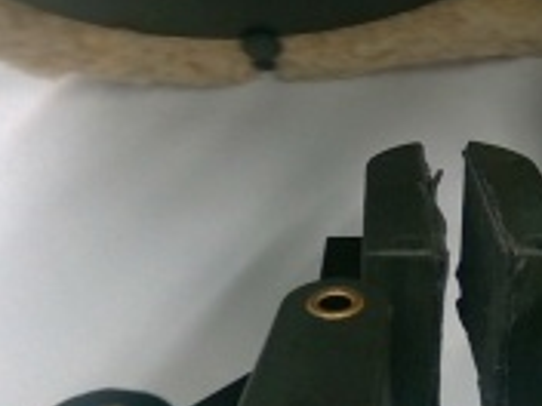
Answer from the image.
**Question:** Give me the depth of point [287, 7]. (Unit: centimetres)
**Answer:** 16.2

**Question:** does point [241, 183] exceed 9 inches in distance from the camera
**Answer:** No.

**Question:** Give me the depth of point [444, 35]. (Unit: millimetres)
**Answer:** 164

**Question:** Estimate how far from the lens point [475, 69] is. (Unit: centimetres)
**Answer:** 17.3

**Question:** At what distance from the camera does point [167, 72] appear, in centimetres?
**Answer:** 17.5

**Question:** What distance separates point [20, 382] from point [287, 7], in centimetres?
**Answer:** 10.1

